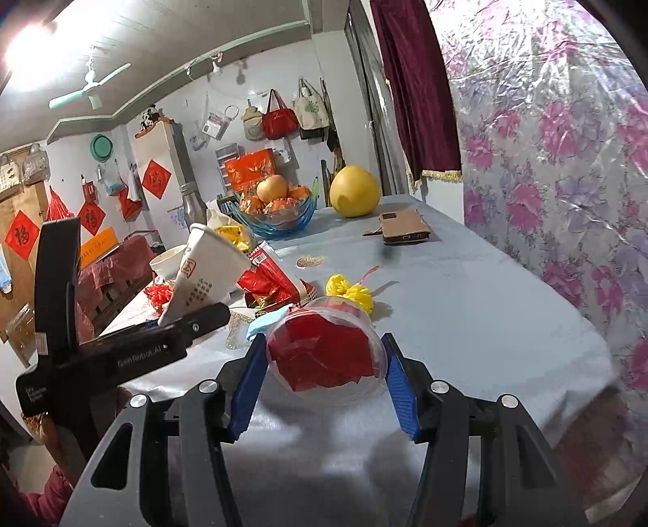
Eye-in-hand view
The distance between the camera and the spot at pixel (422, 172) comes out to 1.004 metres.
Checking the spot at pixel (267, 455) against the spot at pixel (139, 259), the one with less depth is the spot at pixel (267, 455).
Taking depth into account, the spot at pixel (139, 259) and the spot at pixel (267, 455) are 1.993 metres apart.
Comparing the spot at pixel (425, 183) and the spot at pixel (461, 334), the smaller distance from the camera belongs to the spot at pixel (461, 334).
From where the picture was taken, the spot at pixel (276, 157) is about 2.181 metres away.
